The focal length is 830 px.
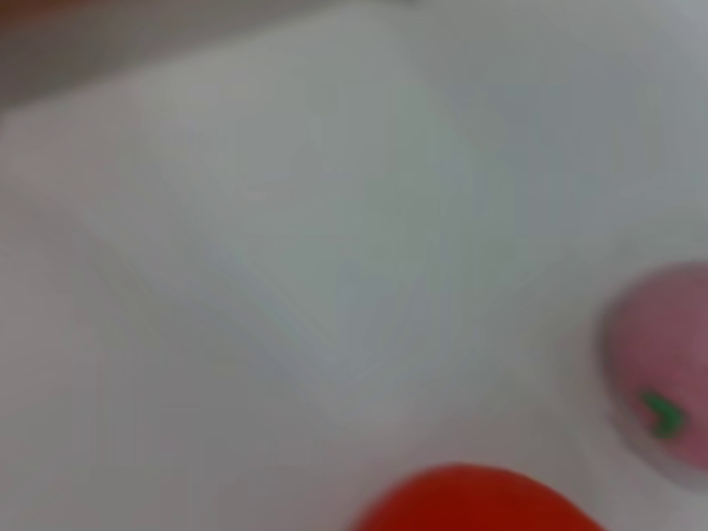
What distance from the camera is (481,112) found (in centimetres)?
28.6

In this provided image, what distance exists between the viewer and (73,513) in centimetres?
22.7

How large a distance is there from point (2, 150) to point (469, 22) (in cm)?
15.9

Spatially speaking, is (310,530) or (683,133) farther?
(683,133)

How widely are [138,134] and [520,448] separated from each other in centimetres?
15.2

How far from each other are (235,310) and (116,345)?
0.035 metres

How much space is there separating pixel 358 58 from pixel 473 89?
0.136 ft

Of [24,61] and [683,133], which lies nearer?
[24,61]

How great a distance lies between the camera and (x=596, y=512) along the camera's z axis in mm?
269

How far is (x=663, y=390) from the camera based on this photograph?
0.249 m

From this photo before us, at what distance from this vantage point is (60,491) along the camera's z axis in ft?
0.744

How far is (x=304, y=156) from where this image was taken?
265 mm

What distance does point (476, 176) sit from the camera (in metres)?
0.280

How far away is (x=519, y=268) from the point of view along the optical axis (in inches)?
10.94

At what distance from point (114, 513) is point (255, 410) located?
4.6 cm

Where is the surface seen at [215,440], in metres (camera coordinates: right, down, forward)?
(-0.040, 0.050, 0.240)

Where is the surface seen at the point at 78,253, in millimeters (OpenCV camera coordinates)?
(-79, -3, 240)

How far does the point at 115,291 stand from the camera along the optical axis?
241 mm

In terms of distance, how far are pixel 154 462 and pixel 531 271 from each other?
133 millimetres

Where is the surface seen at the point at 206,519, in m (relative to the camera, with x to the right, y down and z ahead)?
(-0.041, 0.070, 0.236)
